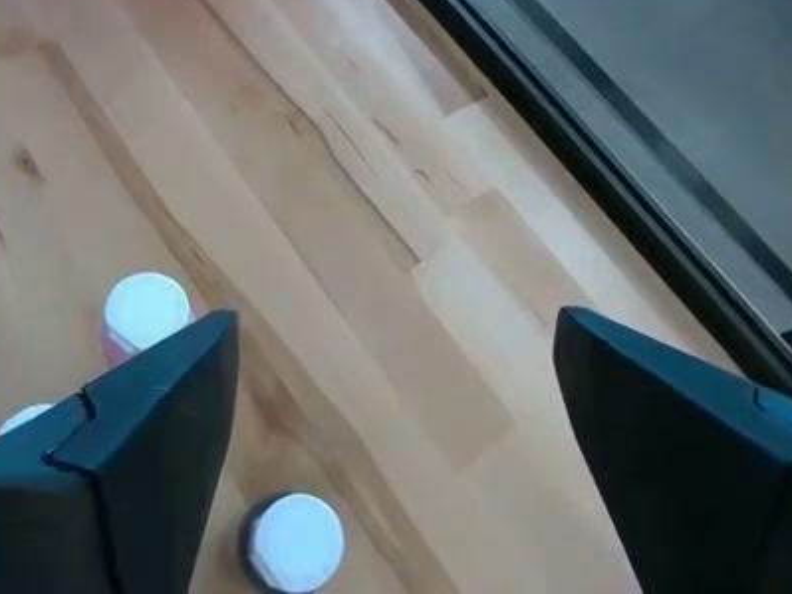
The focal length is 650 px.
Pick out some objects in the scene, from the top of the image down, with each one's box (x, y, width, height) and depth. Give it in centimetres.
1. pink plastic container: [101, 272, 94, 96], 20.9 cm
2. white-capped paint bottle: [238, 493, 107, 101], 19.0 cm

